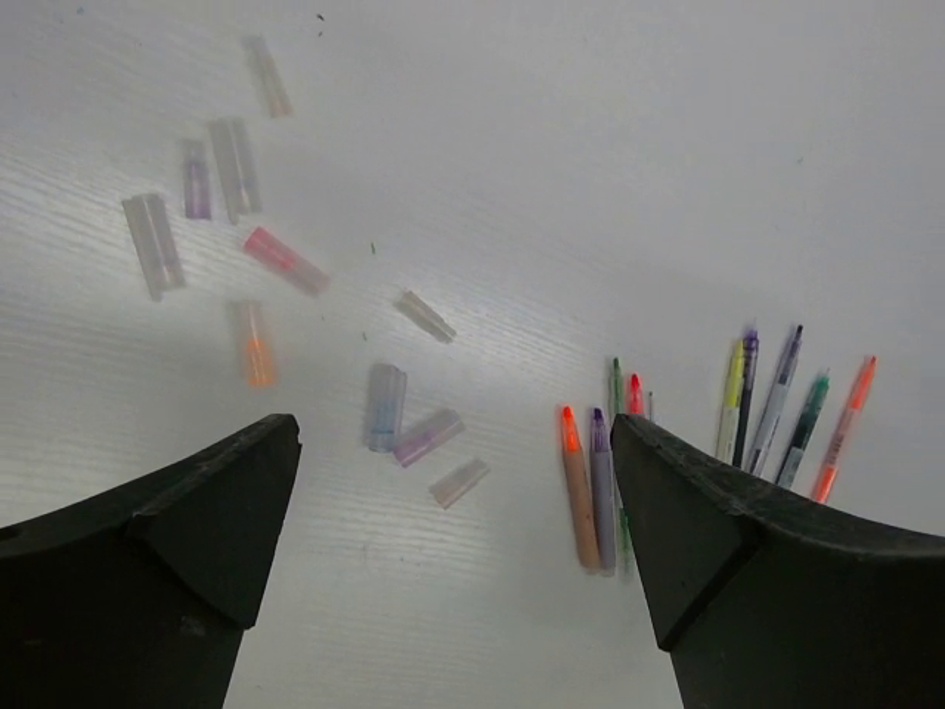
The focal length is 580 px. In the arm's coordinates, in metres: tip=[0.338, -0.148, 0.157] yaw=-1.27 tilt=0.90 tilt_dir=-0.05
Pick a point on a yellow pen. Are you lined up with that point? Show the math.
Yellow pen: pixel (736, 368)
Going straight down, the gripper lands at: (345, 378)
Gap right in the picture ≈ 0.258 m
Gap up in the picture ≈ -0.003 m
Picture right, in the arm's axes = (cos(yaw), sin(yaw)) = (cos(-1.27), sin(-1.27)) = (0.296, -0.955)
Picture up, in the arm's axes = (-sin(yaw), cos(yaw)) = (0.955, 0.296)
Move = gap right × picture right + gap up × picture up = 0.258 × (0.296, -0.955) + (-0.003) × (0.955, 0.296) = (0.074, -0.247) m
New position = tip + move = (0.338, -0.148) + (0.074, -0.247) = (0.412, -0.395) m
Distance to move = √(0.074² + (-0.247)²) = 0.258 m
Lined up (within 0.02 m)? 0.258 ≥ 0.02, so no
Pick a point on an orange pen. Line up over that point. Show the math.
Orange pen: pixel (582, 510)
Going straight down, the gripper lands at: (345, 378)
Gap right in the picture ≈ 0.137 m
Gap up in the picture ≈ -0.083 m
Picture right, in the arm's axes = (cos(yaw), sin(yaw)) = (cos(-1.27), sin(-1.27)) = (0.296, -0.955)
Picture up, in the arm's axes = (-sin(yaw), cos(yaw)) = (0.955, 0.296)
Move = gap right × picture right + gap up × picture up = 0.137 × (0.296, -0.955) + (-0.083) × (0.955, 0.296) = (-0.039, -0.155) m
New position = tip + move = (0.338, -0.148) + (-0.039, -0.155) = (0.299, -0.303) m
Distance to move = √((-0.039)² + (-0.155)²) = 0.160 m
Lined up before the move (within 0.02 m)? 0.160 ≥ 0.02, so no
